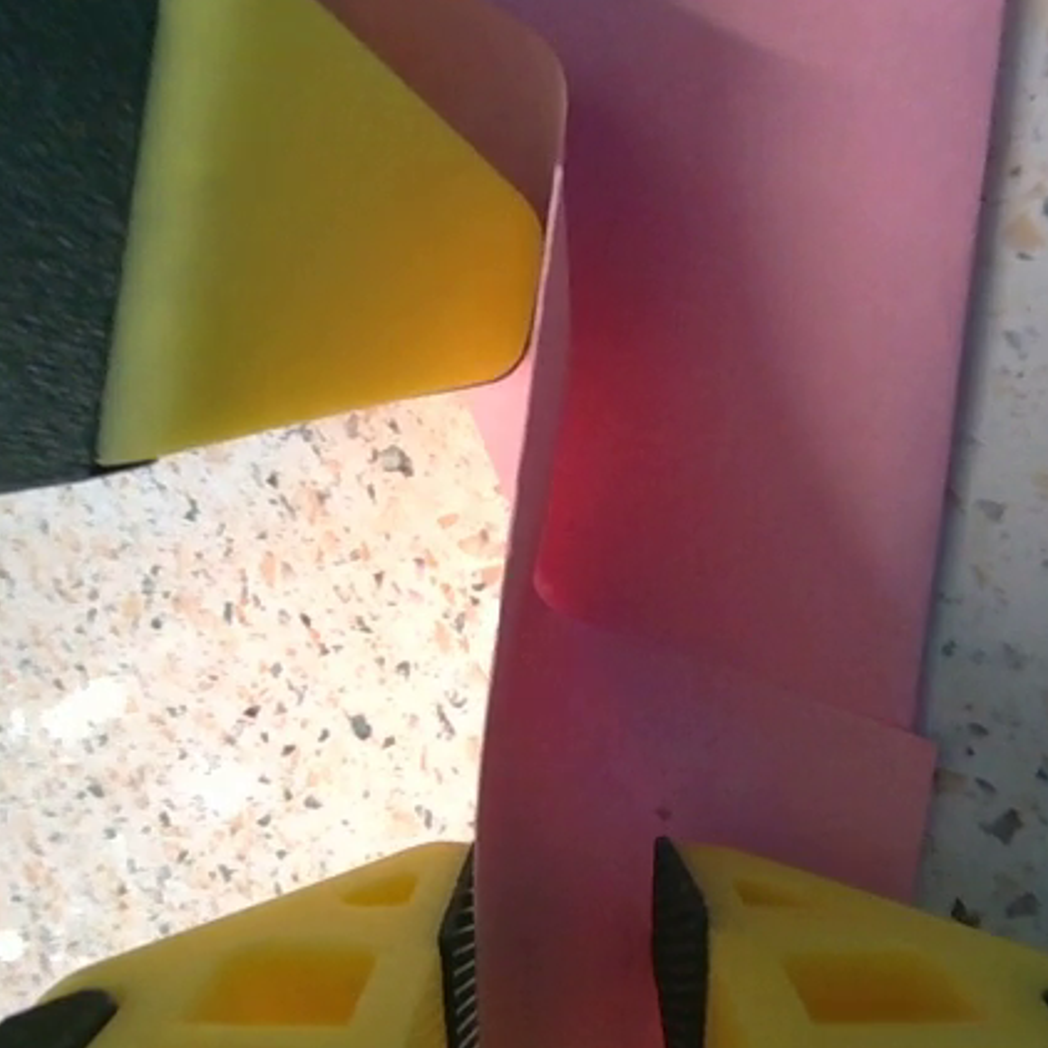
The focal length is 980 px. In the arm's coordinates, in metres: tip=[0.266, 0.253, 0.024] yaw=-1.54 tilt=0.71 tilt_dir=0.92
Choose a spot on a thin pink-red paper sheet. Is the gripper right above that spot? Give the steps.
Thin pink-red paper sheet: at (716, 433)
Spot straight below the gripper: (597, 874)
Error right in the image ≈ 0.008 m
Error up in the image ≈ 0.044 m
Image right, in the arm's axes = (cos(yaw), sin(yaw)) = (cos(-1.54), sin(-1.54)) = (0.031, -1.000)
Image up, in the arm's axes = (-sin(yaw), cos(yaw)) = (1.000, 0.031)
Move = error right · image right + error up · image up = 0.008 · (0.031, -1.000) + 0.044 · (1.000, 0.031) = (0.044, -0.007) m
Target = tip + move = (0.266, 0.253) + (0.044, -0.007) = (0.310, 0.246) m
Length of the move = √(0.044² + (-0.007)²) = 0.045 m
Lined up (within 0.02 m)? 0.045 ≥ 0.02, so no
